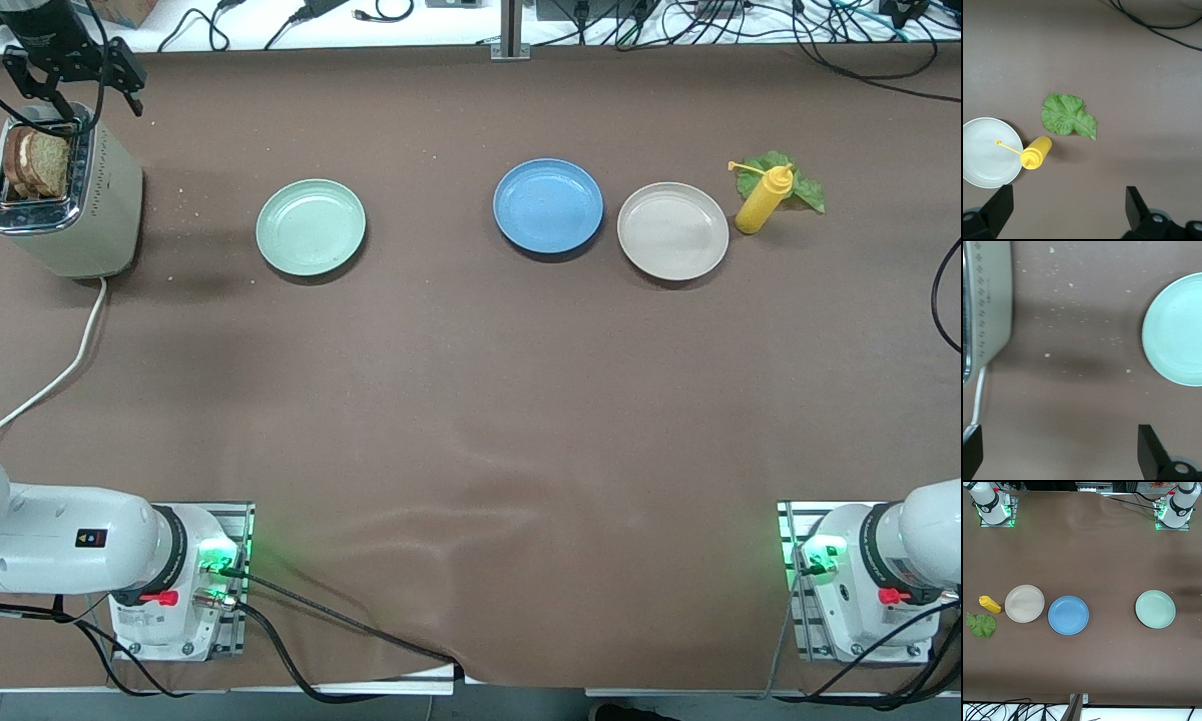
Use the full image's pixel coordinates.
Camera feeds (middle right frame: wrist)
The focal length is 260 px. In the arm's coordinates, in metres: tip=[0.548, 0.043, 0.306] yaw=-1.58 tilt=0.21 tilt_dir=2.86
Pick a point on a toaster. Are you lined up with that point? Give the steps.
Toaster: pixel (987, 301)
Spot straight below the gripper: (1081, 315)
Error right in the image ≈ -0.114 m
Error up in the image ≈ 0.049 m
Image right, in the arm's axes = (cos(yaw), sin(yaw)) = (cos(-1.58), sin(-1.58)) = (-0.009, -1.000)
Image up, in the arm's axes = (-sin(yaw), cos(yaw)) = (1.000, -0.009)
Move = error right × image right + error up × image up = -0.114 × (-0.009, -1.000) + 0.049 × (1.000, -0.009) = (0.050, 0.114) m
New position = tip + move = (0.548, 0.043) + (0.050, 0.114) = (0.598, 0.157) m
Distance to move = √(0.050² + 0.114²) = 0.124 m
Lined up (within 0.02 m)? 0.124 ≥ 0.02, so no
